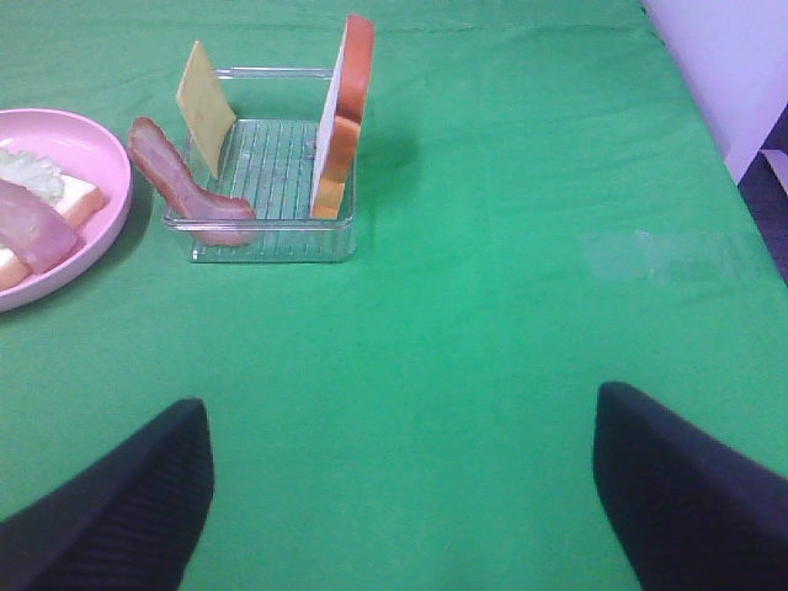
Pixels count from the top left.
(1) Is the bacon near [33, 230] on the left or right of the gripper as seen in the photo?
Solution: Should be left.
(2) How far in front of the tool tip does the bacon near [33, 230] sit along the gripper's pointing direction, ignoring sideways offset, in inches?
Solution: Looks like 12.8 inches.
